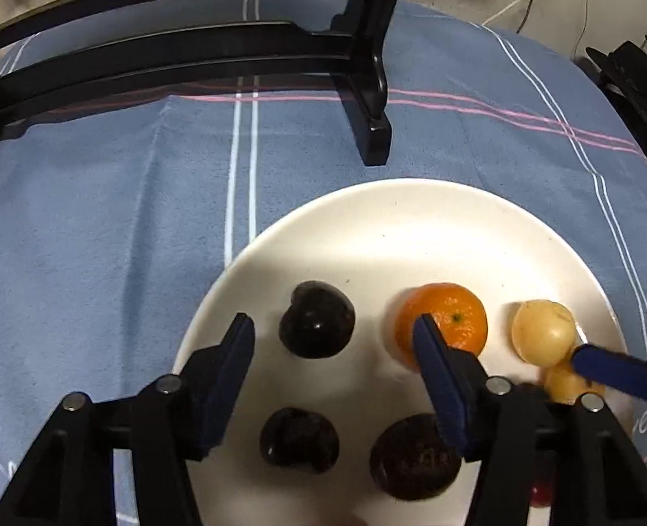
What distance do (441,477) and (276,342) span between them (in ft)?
0.318

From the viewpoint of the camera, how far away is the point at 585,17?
0.632 meters

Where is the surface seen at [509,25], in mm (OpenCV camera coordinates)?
(553, -690, 706)

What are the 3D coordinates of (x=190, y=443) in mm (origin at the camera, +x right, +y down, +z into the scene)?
(-31, 42, 66)

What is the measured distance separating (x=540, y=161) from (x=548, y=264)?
0.112m

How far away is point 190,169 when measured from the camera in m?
0.198

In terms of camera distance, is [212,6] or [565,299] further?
[212,6]

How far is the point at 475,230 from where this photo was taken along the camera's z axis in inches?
7.17

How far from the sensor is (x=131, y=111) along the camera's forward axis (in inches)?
8.30

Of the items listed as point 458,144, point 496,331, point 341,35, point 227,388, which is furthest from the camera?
point 458,144

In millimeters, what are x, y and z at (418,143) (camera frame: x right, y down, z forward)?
(69, -87, 230)

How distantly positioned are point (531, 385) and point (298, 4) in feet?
1.363

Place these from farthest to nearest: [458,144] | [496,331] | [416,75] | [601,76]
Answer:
[601,76] → [416,75] → [458,144] → [496,331]

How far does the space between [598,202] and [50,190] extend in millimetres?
438

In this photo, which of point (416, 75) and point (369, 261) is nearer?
point (369, 261)

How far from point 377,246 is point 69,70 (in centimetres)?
24.8

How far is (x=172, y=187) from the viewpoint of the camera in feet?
0.620

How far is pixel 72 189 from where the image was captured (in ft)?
0.576

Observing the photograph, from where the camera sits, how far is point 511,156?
23.4 cm

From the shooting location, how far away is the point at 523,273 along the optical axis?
18.2cm

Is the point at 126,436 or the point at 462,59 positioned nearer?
the point at 126,436

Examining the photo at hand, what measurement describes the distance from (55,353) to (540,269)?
0.930 feet

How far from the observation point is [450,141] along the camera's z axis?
23.3 centimetres
